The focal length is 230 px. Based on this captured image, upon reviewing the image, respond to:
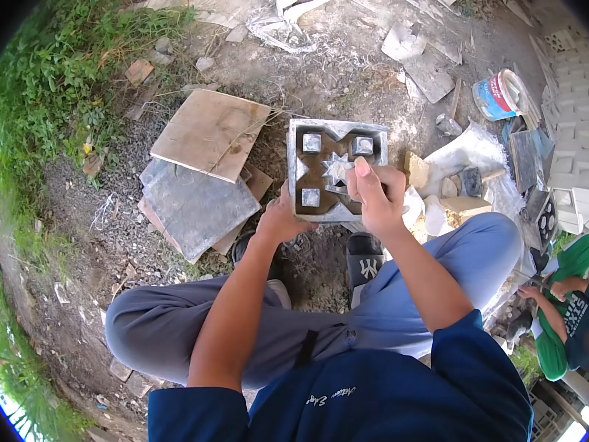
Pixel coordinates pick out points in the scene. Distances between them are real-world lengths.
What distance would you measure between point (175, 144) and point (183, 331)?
0.423m

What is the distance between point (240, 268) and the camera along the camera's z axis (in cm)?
35.1

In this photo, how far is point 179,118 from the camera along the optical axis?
19.59 inches

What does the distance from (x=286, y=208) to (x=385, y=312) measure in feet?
0.987

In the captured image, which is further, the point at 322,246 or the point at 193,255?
the point at 322,246

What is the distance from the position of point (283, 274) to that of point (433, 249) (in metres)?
0.416

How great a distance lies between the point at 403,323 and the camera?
36.8 centimetres

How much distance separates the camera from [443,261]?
0.352m

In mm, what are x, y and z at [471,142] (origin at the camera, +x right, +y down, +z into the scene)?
(630, -289, 591)

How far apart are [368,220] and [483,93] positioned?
0.810 metres

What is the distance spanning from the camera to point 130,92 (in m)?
0.505

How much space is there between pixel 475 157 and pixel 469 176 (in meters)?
0.117

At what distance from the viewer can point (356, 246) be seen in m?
0.619

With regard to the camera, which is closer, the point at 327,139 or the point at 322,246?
the point at 327,139

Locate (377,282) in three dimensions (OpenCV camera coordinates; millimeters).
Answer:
(212, 157, 536)

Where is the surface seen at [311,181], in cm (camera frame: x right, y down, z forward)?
(4.1, -9.6, 54.3)

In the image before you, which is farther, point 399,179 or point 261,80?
point 261,80

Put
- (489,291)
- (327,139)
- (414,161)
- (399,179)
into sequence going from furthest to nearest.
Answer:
(414,161) → (327,139) → (489,291) → (399,179)

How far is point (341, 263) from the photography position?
2.147 feet

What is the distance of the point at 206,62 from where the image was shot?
53.4cm

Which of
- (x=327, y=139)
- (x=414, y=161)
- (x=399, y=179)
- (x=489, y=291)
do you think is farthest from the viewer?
(x=414, y=161)

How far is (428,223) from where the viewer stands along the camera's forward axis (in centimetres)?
59.8

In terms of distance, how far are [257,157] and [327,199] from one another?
0.227 metres
